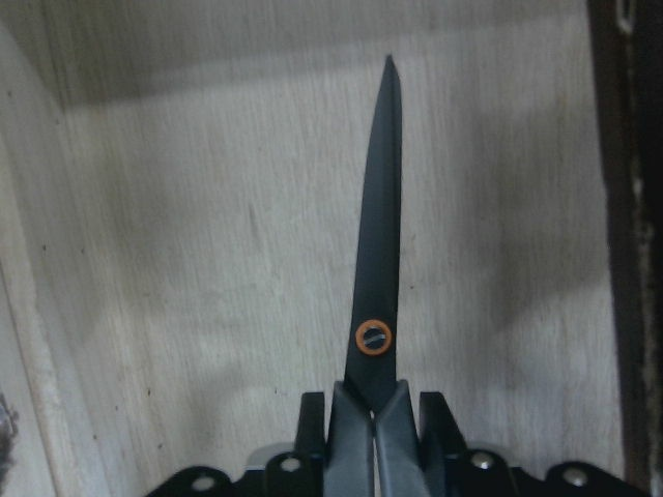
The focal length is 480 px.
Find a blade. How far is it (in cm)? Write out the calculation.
Location: (369, 373)
Opposite edges: (369, 408), (379, 89)
Apparent span = sqrt((379 - 369)^2 + (408 - 89)^2) = 319 px
True span: about 9.5 cm
Depth = focal length * true span / apparent span = 480 * 9.5 / 319 = 14.3 cm
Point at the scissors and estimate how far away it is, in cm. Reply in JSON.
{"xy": [371, 424], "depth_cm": 13.7}
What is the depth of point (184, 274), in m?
0.19
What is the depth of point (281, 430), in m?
0.20
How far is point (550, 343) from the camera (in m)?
0.19
